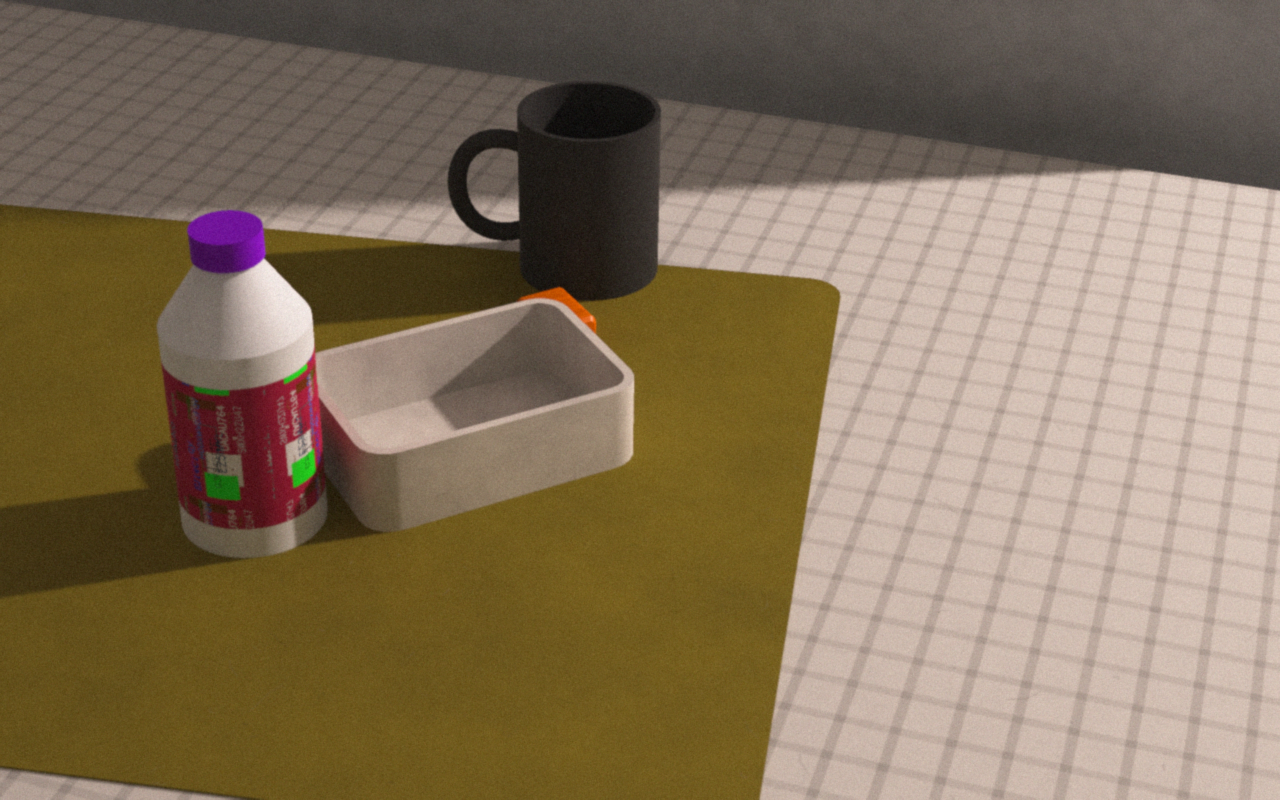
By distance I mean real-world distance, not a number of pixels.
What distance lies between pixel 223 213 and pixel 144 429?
0.164 metres

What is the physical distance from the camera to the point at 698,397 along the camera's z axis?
100.3 centimetres

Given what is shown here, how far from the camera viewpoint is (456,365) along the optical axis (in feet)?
3.253

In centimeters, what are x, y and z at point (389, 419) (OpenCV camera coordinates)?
(-11.8, 0.9, 97.7)

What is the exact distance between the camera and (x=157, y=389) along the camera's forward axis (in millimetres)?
1002

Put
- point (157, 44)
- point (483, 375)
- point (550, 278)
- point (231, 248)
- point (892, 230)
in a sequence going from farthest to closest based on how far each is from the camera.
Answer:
point (157, 44) → point (892, 230) → point (550, 278) → point (483, 375) → point (231, 248)

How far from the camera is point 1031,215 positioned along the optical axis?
117.2 cm

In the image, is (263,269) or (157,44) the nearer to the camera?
(263,269)

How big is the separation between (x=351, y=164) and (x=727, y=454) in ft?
1.197

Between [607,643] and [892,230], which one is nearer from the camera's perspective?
[607,643]

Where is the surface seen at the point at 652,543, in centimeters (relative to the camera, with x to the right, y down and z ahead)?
(0.5, 6.2, 90.3)

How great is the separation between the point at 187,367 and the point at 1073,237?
20.83 inches

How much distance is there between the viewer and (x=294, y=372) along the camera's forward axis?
2.809 ft

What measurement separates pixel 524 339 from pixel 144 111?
392mm

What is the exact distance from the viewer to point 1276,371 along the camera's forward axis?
40.72 inches

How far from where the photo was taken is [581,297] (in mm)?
1080

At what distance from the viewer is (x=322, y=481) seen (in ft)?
2.963
